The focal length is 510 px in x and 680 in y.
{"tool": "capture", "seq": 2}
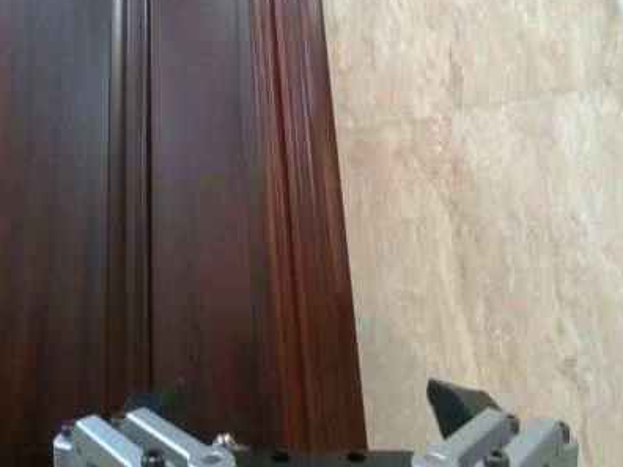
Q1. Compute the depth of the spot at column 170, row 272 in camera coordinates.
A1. 47.9cm

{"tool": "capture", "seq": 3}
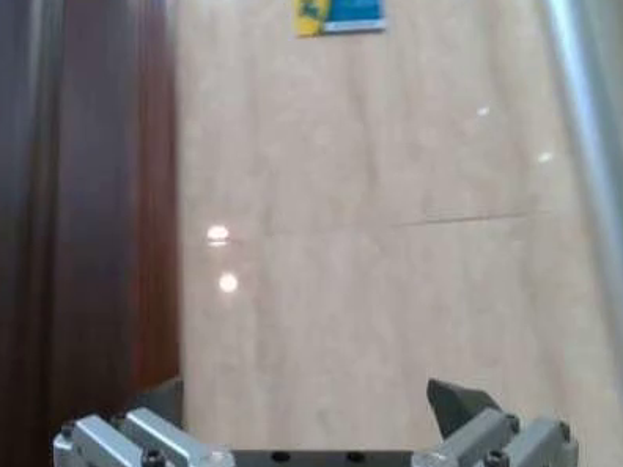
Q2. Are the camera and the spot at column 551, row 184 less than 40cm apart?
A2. no

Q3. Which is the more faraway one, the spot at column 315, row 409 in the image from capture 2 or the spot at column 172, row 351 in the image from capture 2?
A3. the spot at column 172, row 351 in the image from capture 2

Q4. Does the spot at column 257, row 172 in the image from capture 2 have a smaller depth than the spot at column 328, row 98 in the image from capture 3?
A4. yes

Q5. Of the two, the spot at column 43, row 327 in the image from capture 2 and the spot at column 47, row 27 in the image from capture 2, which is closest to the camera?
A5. the spot at column 43, row 327 in the image from capture 2

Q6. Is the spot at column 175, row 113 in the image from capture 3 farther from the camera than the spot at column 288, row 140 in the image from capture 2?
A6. yes

